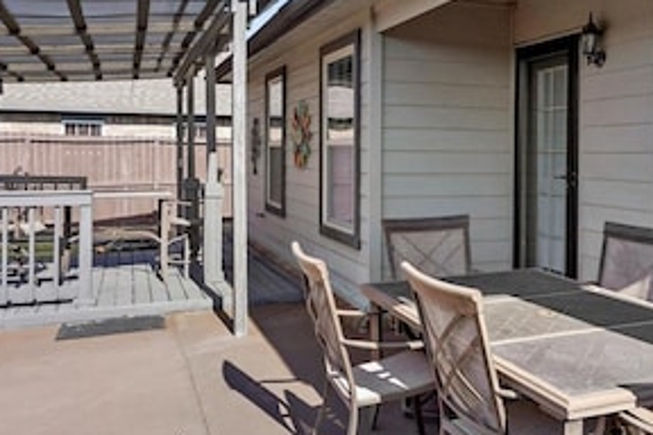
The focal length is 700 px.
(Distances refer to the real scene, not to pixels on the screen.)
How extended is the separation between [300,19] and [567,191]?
2.89m

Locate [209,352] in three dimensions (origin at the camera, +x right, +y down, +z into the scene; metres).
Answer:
(-0.78, 0.91, 5.01)

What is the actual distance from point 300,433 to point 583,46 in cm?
323

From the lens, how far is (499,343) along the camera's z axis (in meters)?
2.58

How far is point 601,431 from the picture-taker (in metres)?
2.34

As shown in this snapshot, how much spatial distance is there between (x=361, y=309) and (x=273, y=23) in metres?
3.19

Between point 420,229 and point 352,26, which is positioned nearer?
point 420,229

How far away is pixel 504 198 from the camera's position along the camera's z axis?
6.01m

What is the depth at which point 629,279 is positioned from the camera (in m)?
3.52

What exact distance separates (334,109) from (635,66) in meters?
3.08

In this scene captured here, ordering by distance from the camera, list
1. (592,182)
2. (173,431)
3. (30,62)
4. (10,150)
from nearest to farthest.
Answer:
(173,431), (592,182), (30,62), (10,150)

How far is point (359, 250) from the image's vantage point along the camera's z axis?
6103 mm

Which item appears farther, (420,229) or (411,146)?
(411,146)

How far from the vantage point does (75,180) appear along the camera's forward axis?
8852mm

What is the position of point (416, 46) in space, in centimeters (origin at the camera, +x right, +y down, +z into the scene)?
(75, -143, 563)

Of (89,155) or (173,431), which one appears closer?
(173,431)

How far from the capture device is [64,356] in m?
5.06

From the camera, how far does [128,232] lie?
7.78 meters

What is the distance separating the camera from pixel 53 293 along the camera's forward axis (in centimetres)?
577

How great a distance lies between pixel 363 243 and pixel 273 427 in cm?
253

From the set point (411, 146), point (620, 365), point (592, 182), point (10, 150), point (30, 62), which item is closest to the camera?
point (620, 365)

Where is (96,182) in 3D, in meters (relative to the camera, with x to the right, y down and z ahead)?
(-4.47, -0.75, 14.19)

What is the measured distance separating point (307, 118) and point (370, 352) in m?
3.95
